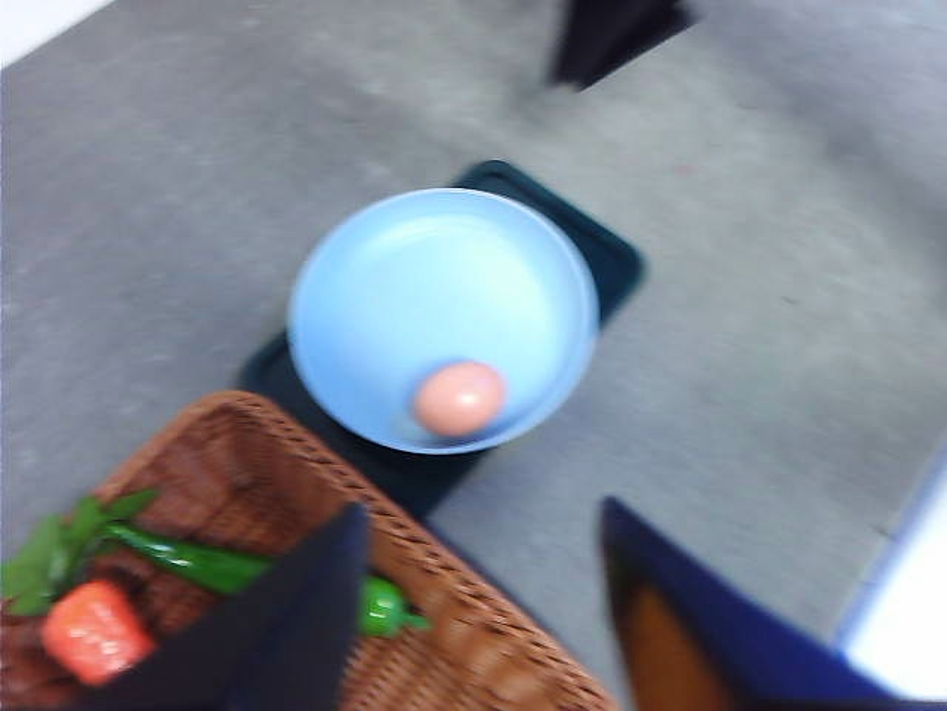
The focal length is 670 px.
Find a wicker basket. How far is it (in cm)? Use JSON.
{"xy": [244, 480], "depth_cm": 42.1}
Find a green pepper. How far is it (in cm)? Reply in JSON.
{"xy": [222, 571], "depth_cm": 37.0}
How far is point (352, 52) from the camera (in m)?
0.619
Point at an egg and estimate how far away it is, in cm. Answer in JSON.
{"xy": [459, 400], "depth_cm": 41.3}
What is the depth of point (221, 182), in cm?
55.2
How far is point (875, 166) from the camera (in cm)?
54.2
